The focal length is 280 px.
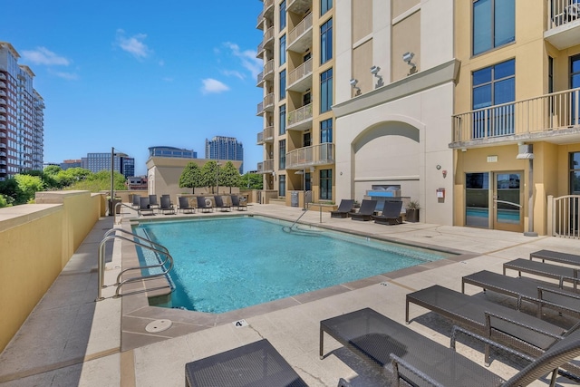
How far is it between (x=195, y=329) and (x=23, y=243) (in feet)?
8.21

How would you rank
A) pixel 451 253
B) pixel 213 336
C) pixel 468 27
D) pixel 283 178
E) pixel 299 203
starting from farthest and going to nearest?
pixel 283 178, pixel 299 203, pixel 468 27, pixel 451 253, pixel 213 336

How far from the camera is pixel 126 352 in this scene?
9.07 feet

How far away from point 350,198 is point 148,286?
1365 cm

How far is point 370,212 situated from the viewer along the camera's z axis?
1353 cm

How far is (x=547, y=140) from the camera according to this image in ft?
30.0

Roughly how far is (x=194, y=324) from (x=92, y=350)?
0.99 metres

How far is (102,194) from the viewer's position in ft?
56.4

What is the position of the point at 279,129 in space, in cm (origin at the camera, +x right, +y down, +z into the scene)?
(-98, -607, 2628)

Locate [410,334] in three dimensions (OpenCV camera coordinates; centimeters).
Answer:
(106, 125, 246)

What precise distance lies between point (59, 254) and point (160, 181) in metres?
28.8

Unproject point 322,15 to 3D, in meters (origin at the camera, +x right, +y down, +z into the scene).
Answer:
(2.28, -12.58, 19.73)

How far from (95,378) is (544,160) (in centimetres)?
1256

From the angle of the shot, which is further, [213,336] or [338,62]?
[338,62]

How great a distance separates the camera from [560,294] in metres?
3.16

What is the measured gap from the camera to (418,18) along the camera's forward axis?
13109mm

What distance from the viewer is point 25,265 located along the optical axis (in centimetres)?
362

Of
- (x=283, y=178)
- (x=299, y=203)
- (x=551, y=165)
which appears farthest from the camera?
(x=283, y=178)

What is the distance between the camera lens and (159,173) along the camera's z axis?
1256 inches

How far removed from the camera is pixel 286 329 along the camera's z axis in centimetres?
323

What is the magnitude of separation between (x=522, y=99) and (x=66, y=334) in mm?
13361

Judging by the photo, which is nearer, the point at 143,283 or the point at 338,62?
the point at 143,283
